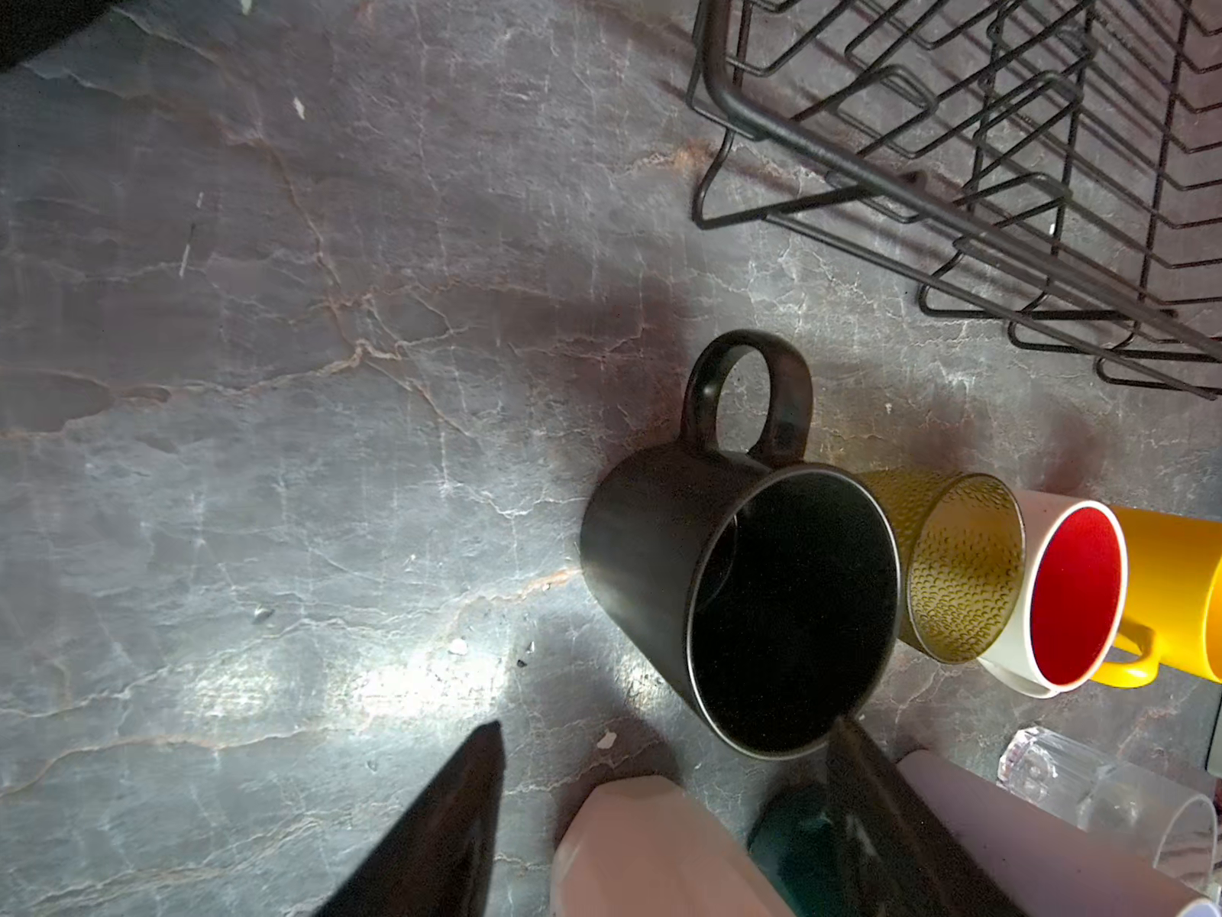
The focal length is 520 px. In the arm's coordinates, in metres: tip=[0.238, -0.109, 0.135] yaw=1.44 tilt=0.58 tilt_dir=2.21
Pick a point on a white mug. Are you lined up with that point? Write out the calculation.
White mug: at (1050, 647)
Spot straight below the gripper: (525, 566)
Error right in the picture ≈ 0.250 m
Error up in the picture ≈ -0.054 m
Picture right, in the arm's axes = (cos(yaw), sin(yaw)) = (cos(1.44), sin(1.44)) = (0.130, 0.991)
Picture up, in the arm's axes = (-sin(yaw), cos(yaw)) = (-0.991, 0.130)
Move = error right × picture right + error up × picture up = 0.250 × (0.130, 0.991) + (-0.054) × (-0.991, 0.130) = (0.086, 0.241) m
New position = tip + move = (0.238, -0.109) + (0.086, 0.241) = (0.324, 0.132) m
Distance to move = √(0.086² + 0.241²) = 0.256 m
Lined up (within 0.02 m)? 0.256 ≥ 0.02, so no
